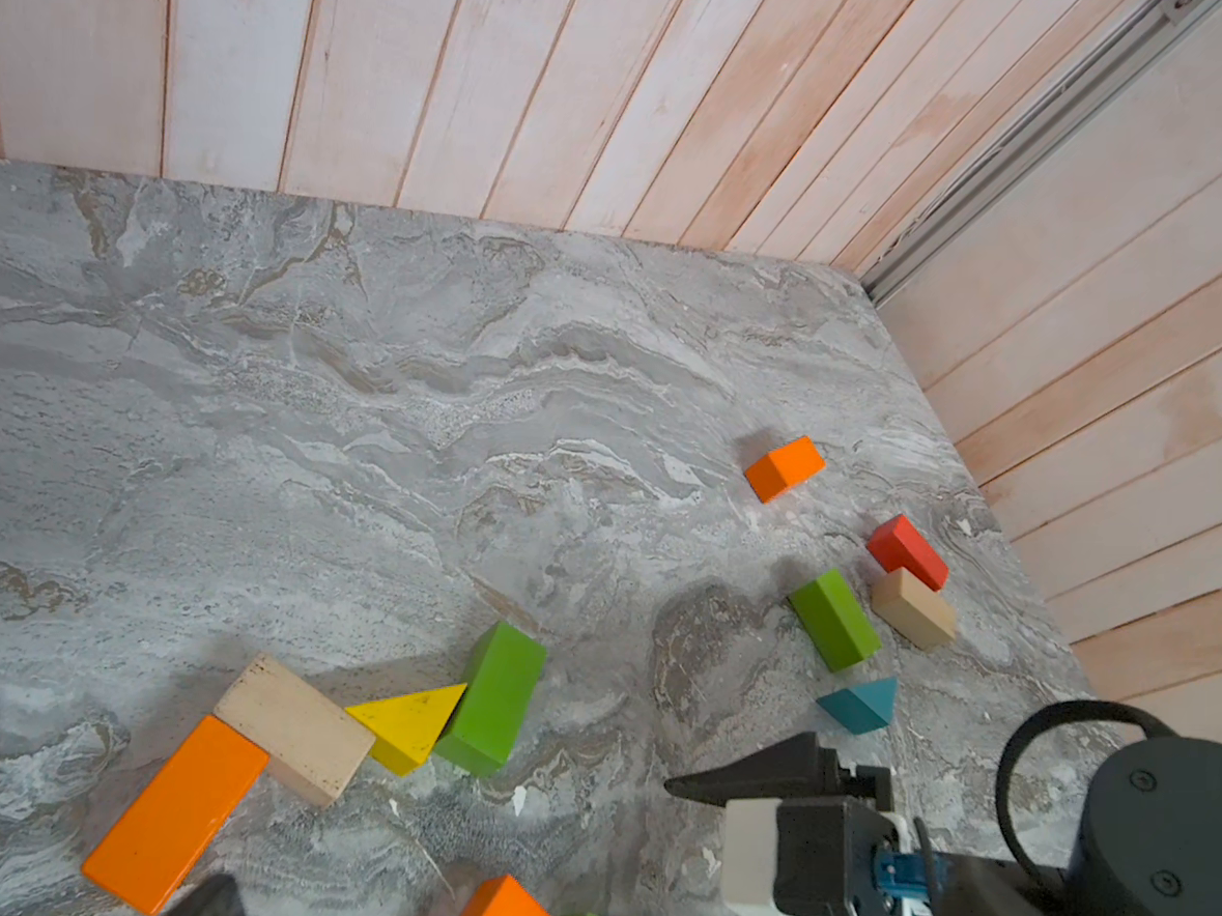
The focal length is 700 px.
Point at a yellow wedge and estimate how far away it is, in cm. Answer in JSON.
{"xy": [407, 723], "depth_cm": 30.2}
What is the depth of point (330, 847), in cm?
29.2
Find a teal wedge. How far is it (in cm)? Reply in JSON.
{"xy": [860, 705], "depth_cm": 45.2}
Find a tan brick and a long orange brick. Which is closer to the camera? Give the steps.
Tan brick: at (293, 728), depth ≈ 27.9 cm
Long orange brick: at (179, 817), depth ≈ 24.8 cm
Depths: 24.8 < 27.9
Closer to the camera: long orange brick
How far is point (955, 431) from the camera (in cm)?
80.7
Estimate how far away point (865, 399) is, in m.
0.688
